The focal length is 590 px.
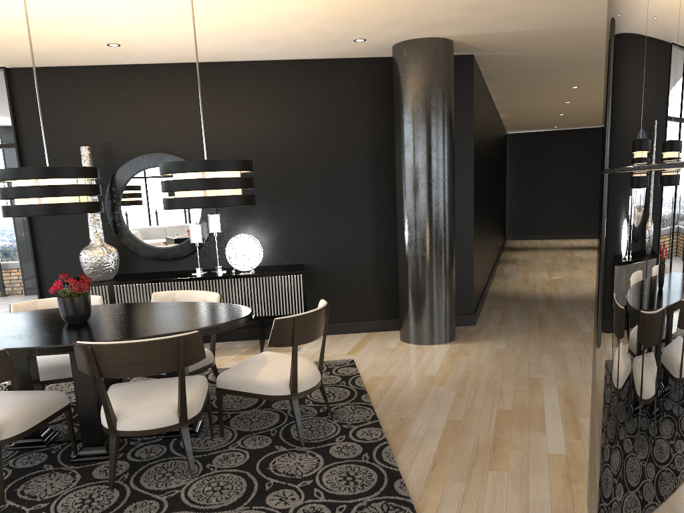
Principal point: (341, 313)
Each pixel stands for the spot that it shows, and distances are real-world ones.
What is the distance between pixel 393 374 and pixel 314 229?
6.36 ft

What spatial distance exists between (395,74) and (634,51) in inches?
194

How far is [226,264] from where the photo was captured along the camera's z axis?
598cm

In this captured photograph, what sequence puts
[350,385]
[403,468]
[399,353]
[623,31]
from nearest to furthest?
1. [623,31]
2. [403,468]
3. [350,385]
4. [399,353]

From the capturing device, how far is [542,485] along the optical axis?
2923 mm

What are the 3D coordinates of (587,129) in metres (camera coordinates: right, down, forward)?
(6.07, -4.54, 14.57)

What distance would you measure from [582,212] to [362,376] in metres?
12.2

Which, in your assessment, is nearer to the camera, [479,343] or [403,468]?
[403,468]

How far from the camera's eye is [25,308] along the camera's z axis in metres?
4.21

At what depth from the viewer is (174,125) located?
568cm

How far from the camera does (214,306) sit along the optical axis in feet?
12.7

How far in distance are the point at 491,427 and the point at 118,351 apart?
2.22 m

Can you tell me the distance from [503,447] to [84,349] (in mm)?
2313

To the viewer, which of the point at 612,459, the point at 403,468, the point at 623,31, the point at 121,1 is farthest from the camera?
the point at 121,1

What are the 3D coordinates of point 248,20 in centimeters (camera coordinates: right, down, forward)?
(-69, -215, 434)

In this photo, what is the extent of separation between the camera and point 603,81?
7.76m

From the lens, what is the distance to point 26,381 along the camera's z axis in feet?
11.7

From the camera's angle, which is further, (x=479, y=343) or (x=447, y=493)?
(x=479, y=343)

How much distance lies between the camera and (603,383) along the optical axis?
905 millimetres

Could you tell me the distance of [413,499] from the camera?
9.37 feet

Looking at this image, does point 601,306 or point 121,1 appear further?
point 121,1

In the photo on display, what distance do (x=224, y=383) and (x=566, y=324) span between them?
4.06m

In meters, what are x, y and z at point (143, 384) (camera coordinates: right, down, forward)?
(-1.13, 0.41, 3.37)
